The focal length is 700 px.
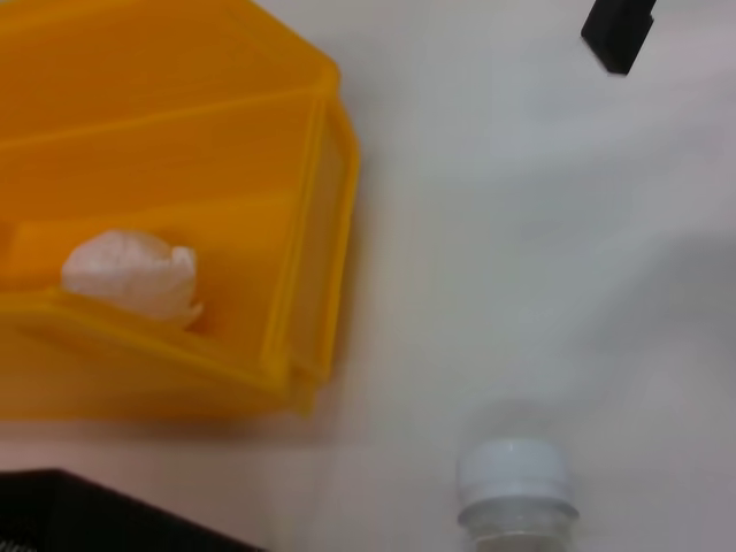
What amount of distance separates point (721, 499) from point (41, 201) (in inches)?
12.67

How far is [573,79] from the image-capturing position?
0.31m

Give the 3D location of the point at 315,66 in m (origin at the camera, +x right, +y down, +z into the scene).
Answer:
(-0.017, -0.081, 0.267)

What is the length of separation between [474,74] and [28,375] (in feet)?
0.74

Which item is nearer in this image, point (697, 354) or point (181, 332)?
point (181, 332)

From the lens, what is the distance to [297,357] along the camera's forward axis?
0.21 metres

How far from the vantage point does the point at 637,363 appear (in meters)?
0.24

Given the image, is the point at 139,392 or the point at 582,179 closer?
the point at 139,392

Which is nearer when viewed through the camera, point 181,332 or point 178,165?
point 181,332

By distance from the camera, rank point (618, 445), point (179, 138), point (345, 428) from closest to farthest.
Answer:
point (618, 445) → point (345, 428) → point (179, 138)

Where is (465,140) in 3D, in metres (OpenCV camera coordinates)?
(0.046, -0.061, 0.310)

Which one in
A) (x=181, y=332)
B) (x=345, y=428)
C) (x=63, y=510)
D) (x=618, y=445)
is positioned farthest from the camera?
(x=345, y=428)

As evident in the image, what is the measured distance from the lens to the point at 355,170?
283 mm

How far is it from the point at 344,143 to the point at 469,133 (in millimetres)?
65

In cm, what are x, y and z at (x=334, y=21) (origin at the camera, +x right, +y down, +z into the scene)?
(-1.5, -14.1, 38.5)

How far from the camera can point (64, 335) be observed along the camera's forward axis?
0.614 feet

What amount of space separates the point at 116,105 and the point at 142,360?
5.49 inches

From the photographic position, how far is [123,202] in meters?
0.35

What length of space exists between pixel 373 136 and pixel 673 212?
0.450ft

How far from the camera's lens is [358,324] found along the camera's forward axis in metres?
0.28

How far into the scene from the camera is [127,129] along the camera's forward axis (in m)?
0.30

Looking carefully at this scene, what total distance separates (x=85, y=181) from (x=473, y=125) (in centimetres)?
18.4

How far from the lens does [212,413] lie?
26.4 centimetres
